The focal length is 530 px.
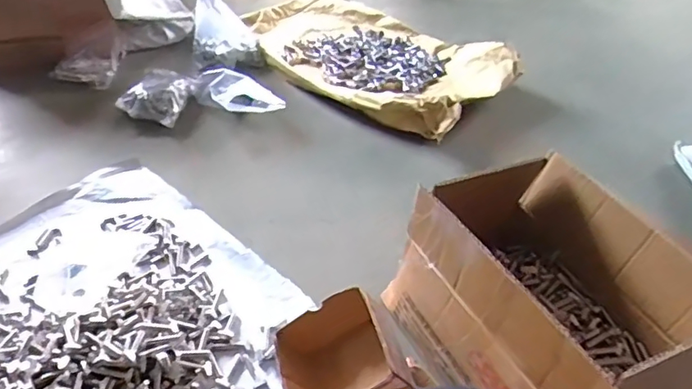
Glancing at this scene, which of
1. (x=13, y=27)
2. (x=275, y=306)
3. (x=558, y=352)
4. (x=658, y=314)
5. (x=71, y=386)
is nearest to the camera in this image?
(x=558, y=352)

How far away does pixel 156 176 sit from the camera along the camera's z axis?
1037 mm

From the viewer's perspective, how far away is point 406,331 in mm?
841

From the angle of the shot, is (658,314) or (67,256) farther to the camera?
(67,256)

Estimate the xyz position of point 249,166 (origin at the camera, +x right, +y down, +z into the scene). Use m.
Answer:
(-0.213, -0.062, 1.150)

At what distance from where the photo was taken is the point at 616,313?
792mm

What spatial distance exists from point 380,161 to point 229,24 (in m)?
0.55

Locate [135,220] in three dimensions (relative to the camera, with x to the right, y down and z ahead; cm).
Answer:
(-38.8, 4.8, 94.2)

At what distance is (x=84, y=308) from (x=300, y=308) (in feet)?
1.08

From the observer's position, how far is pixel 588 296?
0.81 m

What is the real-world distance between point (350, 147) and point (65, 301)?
68.1 centimetres

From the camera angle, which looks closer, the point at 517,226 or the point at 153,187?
the point at 517,226

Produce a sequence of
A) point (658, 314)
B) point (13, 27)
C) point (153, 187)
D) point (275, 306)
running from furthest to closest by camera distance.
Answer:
point (13, 27), point (153, 187), point (275, 306), point (658, 314)

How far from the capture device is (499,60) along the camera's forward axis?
4.647 feet

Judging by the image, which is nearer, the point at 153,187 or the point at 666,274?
the point at 666,274

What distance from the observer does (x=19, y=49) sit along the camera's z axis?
4.060 ft

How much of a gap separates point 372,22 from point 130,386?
1305mm

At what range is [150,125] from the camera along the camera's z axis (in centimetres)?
116.0

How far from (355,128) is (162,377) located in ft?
2.41

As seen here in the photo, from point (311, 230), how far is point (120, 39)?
0.76 meters

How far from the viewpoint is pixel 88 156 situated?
1.07m

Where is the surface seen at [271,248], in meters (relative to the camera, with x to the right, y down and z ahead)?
(-0.152, 0.109, 1.065)

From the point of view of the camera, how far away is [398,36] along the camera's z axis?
158.4cm
